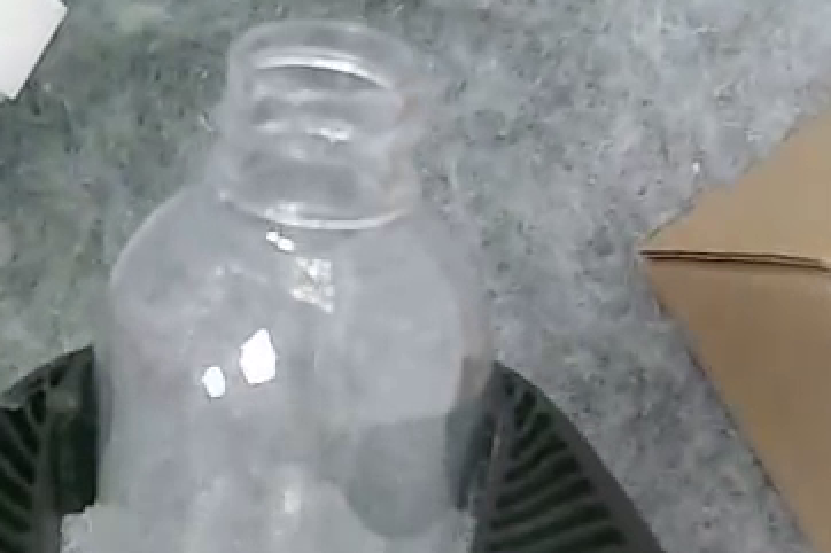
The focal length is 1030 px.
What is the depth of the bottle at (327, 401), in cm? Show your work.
Actual size ≈ 4.5 cm
Opposite edges: (104, 390), (466, 409)
Size in pixels = √((466 − 104)² + (409 − 390)²) = 362 px
Distance from the camera = focal length × actual size / size in pixels = 1030 × 4.5 / 362 = 12.8 cm
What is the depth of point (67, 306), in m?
0.169
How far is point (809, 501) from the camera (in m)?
0.182
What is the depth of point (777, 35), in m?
0.193
